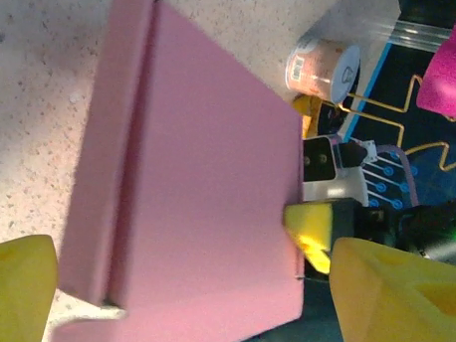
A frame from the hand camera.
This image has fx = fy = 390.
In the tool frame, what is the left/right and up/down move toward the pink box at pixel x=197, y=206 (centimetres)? Move 0.2 centimetres right and 5.1 centimetres down.
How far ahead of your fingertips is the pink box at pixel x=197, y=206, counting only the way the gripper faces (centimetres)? 8.0 centimetres from the fingertips.
